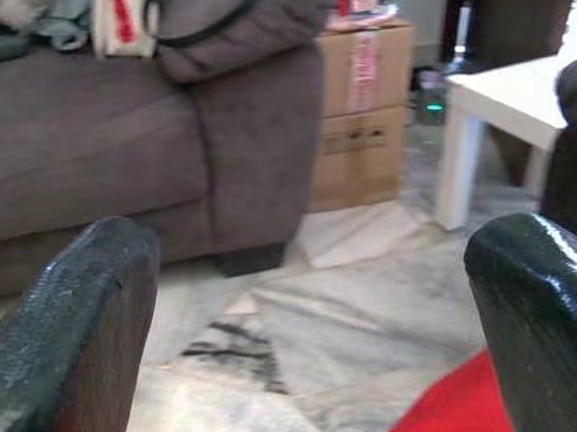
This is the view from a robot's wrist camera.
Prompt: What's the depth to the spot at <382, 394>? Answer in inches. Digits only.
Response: 34.6

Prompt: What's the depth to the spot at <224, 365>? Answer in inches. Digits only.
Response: 36.6

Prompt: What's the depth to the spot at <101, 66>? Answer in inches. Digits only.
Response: 35.4

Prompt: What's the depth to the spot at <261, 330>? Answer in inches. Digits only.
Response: 39.1

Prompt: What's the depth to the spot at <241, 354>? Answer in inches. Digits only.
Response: 37.3

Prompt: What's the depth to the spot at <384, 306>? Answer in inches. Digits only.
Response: 40.7

